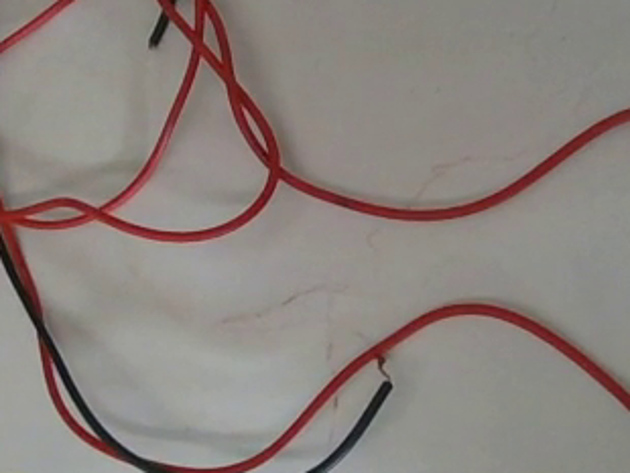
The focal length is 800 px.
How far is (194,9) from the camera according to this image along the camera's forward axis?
0.265 metres

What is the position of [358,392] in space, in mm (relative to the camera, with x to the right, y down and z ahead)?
(13, 47, 240)

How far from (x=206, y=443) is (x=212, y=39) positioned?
132mm

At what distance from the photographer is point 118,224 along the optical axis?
268 millimetres

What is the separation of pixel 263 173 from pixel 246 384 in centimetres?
6.7

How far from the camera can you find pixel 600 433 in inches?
8.62

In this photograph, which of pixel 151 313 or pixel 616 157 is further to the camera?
pixel 151 313

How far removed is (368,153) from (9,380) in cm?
15.2

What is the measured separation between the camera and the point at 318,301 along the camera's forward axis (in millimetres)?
246

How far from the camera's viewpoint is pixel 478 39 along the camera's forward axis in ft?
0.769

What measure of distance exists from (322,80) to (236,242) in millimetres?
58

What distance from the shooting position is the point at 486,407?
0.750 feet

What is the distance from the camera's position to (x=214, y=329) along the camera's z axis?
0.256 meters

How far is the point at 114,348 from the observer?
267mm

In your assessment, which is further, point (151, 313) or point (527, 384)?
point (151, 313)

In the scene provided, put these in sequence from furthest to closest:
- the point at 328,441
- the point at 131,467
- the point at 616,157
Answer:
the point at 131,467
the point at 328,441
the point at 616,157

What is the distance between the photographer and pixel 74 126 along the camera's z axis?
277 mm

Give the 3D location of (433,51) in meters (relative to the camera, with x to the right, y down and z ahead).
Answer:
(0.035, -0.055, 0.238)

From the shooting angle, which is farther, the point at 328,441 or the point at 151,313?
the point at 151,313

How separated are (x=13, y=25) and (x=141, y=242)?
0.324 feet

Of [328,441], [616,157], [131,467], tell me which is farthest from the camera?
[131,467]

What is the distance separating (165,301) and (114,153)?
0.179 ft

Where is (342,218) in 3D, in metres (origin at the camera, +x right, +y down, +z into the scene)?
(0.008, -0.006, 0.245)
